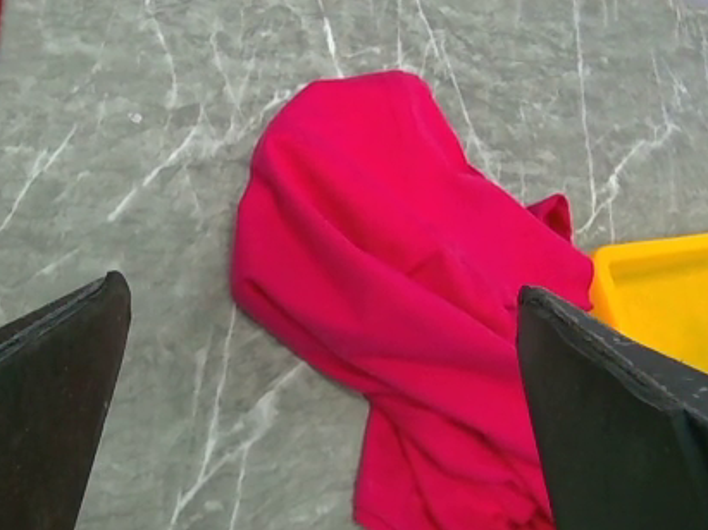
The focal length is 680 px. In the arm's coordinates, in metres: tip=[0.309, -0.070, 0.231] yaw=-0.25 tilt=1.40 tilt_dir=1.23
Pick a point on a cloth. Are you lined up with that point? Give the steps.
Cloth: at (381, 260)
Going straight down, the gripper lands at: (115, 443)
Offset right in the image ≈ 0.113 m
Offset up in the image ≈ 0.098 m
Image right, in the arm's axes = (cos(yaw), sin(yaw)) = (cos(-0.25), sin(-0.25)) = (0.969, -0.247)
Image up, in the arm's axes = (-sin(yaw), cos(yaw)) = (0.247, 0.969)
Move = offset right × image right + offset up × image up = 0.113 × (0.969, -0.247) + 0.098 × (0.247, 0.969) = (0.134, 0.067) m
Goal = tip + move = (0.309, -0.070) + (0.134, 0.067) = (0.443, -0.003) m
Distance to move = √(0.134² + 0.067²) = 0.150 m
Lined up (within 0.02 m)? 0.150 ≥ 0.02, so no
